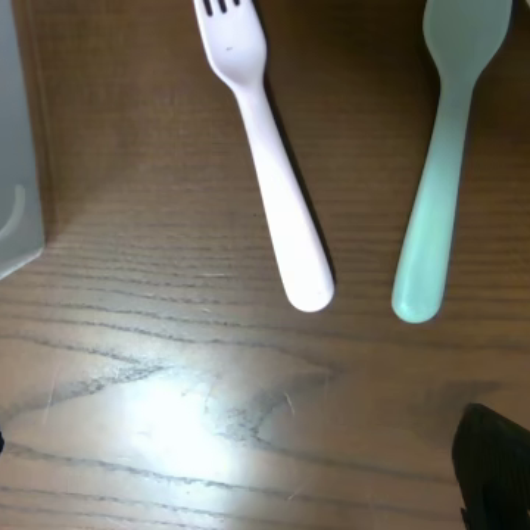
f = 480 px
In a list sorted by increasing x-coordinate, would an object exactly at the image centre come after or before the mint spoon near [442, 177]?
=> Before
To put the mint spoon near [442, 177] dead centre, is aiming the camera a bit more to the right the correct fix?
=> Yes
